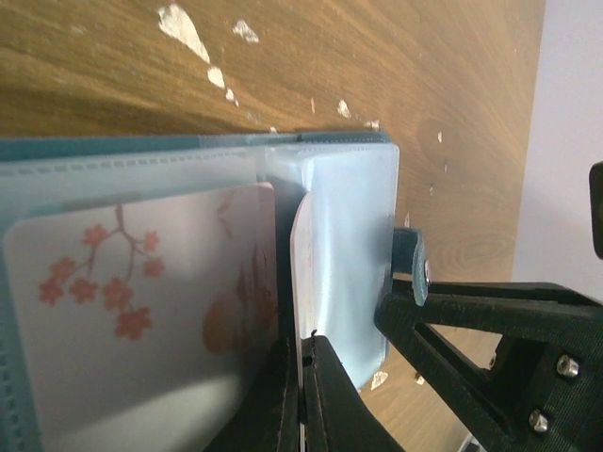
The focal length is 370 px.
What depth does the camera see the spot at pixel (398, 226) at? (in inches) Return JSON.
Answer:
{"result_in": 7.2}
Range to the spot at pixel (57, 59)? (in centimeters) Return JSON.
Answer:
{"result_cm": 6.3}
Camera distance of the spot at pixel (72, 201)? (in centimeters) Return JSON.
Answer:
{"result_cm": 6.2}
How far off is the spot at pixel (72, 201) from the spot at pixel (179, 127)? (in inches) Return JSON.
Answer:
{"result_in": 1.2}
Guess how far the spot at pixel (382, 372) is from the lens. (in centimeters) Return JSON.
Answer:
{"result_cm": 18.8}
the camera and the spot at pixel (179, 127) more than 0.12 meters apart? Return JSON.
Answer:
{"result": false}
